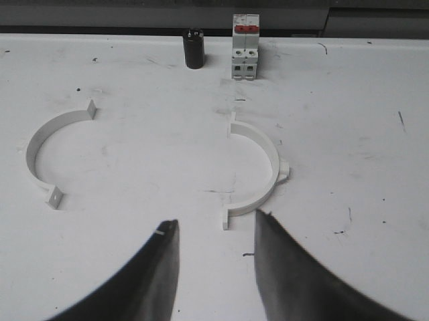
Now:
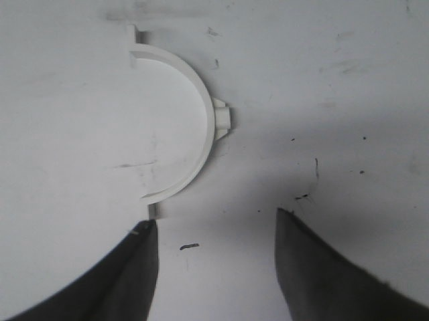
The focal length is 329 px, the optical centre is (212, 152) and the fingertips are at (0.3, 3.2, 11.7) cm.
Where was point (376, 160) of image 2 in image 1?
[394, 215]
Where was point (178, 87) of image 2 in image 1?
[255, 151]
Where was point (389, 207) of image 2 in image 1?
[407, 251]
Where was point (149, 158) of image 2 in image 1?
[229, 189]
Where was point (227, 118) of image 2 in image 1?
[287, 168]
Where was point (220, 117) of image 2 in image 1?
[284, 166]
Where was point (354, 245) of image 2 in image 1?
[380, 276]
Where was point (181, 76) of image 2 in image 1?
[257, 145]
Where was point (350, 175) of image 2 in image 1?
[375, 223]
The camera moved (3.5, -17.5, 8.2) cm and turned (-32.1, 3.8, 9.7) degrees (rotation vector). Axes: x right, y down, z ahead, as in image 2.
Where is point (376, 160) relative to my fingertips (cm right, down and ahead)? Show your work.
Match in image 1: (394, 215)
Lens distortion: small
Without the rotation = (394, 215) rotated by (32.1, -3.8, -9.7) degrees = (371, -7)
Shift in y = -7 − 160 = -167 px
Pixels from centre = -7 − 152 = -159 px
Depth = (focal length × move down − pixels from centre × move ahead) ÷ shift = (329 × (-17.5) − (-159) × 8.2) ÷ (-167) = (-5757.5 − (-1303.8)) ÷ (-167) = -4453.7 ÷ (-167) = 26.7 cm
Right of the camera = (x − centre x) × depth ÷ focal length = (376 − 212) × 26.7 ÷ 329 = 13.3 cm
Down from the camera = (y − centre y) × depth ÷ focal length = (160 − 152) × 26.7 ÷ 329 = 0.6 cm
From the fingertips = (right, down, depth) − fingertips = (13.3, 0.6, 26.7) − (0.3, 3.2, 11.7) = (13.0, -2.6, 15.0) cm
If I closed now, would that point be between the fingertips? no
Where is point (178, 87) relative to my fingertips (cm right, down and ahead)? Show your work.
Match in image 1: (255, 151)
Lens distortion: small
Without the rotation = (255, 151) rotated by (32.1, -3.8, -9.7) degrees = (220, -61)
Shift in y = -61 − 87 = -148 px
Pixels from centre = -61 − 152 = -213 px
Depth = (focal length × move down − pixels from centre × move ahead) ÷ shift = (329 × (-17.5) − (-213) × 8.2) ÷ (-148) = (-5757.5 − (-1746.6)) ÷ (-148) = -4010.9 ÷ (-148) = 27.1 cm
Right of the camera = (x − centre x) × depth ÷ focal length = (178 − 212) × 27.1 ÷ 329 = -2.8 cm
Down from the camera = (y − centre y) × depth ÷ focal length = (87 − 152) × 27.1 ÷ 329 = -5.4 cm
From the fingertips = (right, down, depth) − fingertips = (-2.8, -5.4, 27.1) − (0.3, 3.2, 11.7) = (-3.1, -8.6, 15.4) cm
If I closed now, would that point be between the fingertips? no
